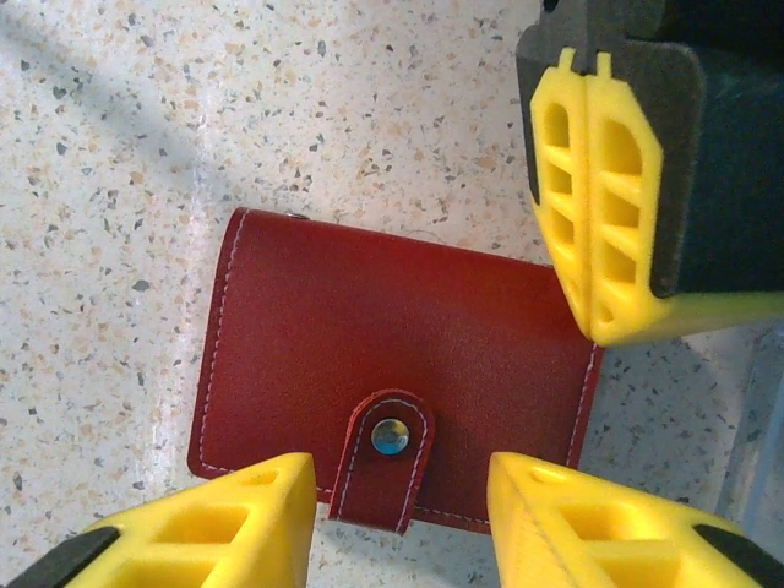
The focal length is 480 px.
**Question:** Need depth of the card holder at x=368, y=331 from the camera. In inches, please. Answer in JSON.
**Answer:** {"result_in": 4.9}

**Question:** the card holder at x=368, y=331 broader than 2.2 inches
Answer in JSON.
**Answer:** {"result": true}

